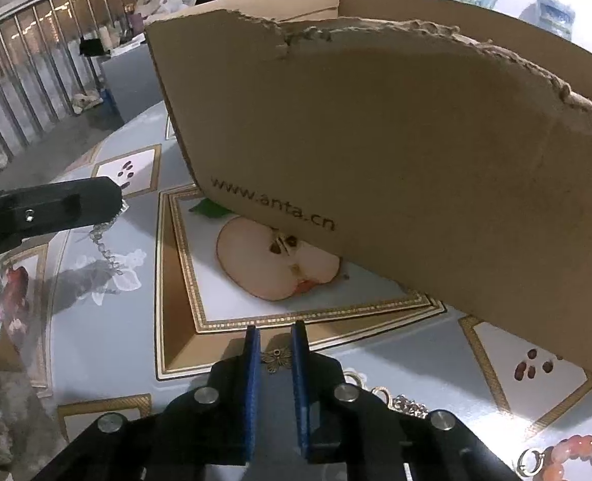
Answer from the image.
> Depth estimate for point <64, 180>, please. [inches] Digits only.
9.3
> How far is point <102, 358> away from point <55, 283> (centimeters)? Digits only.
7.4
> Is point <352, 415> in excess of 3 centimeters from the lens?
yes
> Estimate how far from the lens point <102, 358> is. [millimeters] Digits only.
126
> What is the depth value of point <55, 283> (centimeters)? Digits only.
15.7
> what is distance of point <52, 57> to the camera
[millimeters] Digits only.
1505
